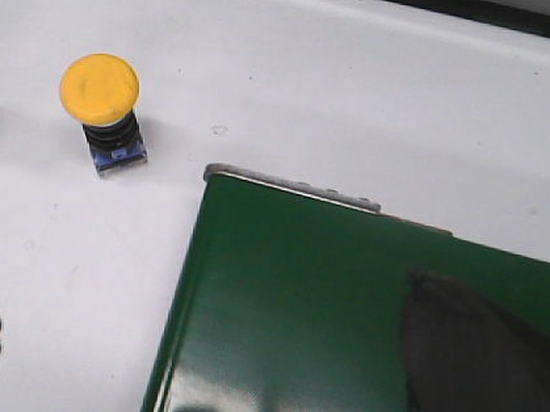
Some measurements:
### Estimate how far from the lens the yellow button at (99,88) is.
30.5 centimeters.

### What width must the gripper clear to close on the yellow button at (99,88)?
3.6 centimeters.

